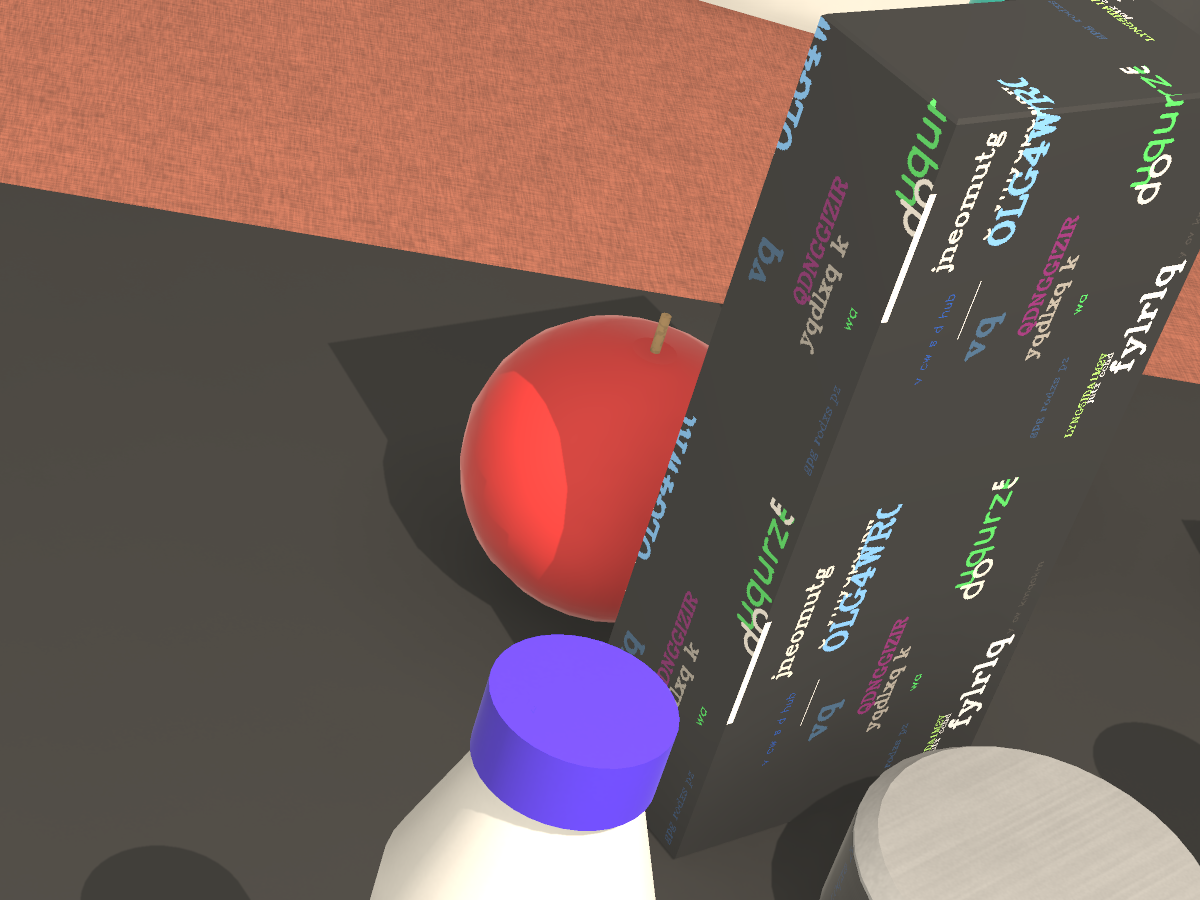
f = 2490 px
[INFO] the spot at pixel (501, 568) depth from viewpoint: 603 millimetres
[INFO] the spot at pixel (1005, 862) depth: 531 millimetres
[INFO] nearer to lens (the spot at pixel (196, 231) / the box seen at (909, 391)): the box seen at (909, 391)
[INFO] the spot at pixel (1022, 843) observed depth: 538 millimetres
[INFO] more remote of the spot at pixel (235, 433) and the spot at pixel (858, 665): the spot at pixel (235, 433)
[INFO] d(the box seen at (909, 391), the spot at pixel (501, 568)): 143 millimetres
